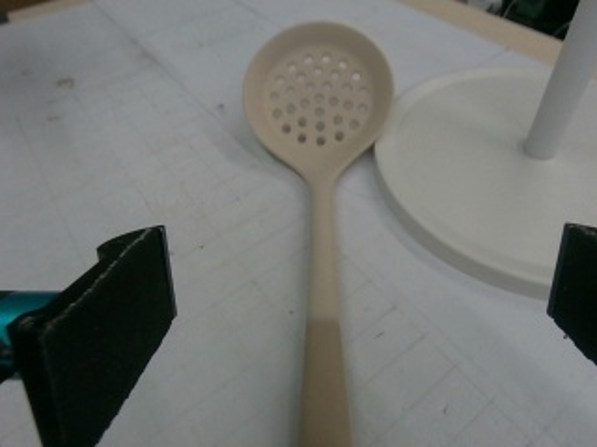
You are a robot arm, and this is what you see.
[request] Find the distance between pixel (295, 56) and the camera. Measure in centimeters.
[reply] approximately 28.0 centimeters
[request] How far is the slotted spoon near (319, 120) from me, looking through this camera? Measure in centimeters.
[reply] approximately 27.9 centimeters
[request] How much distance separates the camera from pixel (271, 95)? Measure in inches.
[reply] approximately 11.1 inches
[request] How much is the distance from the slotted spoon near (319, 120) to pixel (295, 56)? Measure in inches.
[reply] approximately 1.9 inches
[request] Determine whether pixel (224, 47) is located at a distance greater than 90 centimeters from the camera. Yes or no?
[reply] no
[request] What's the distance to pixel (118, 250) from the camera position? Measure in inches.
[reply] approximately 3.0 inches
